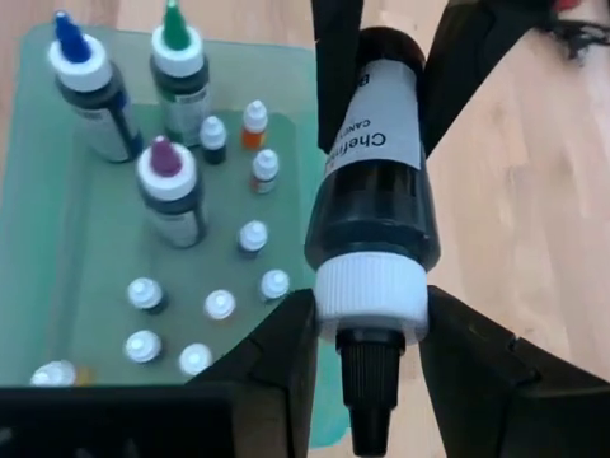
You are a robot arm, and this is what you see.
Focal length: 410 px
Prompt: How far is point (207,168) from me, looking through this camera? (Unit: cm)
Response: 32.1 cm

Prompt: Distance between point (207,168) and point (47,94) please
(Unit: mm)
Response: 111 mm

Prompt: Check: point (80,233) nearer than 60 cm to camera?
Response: yes

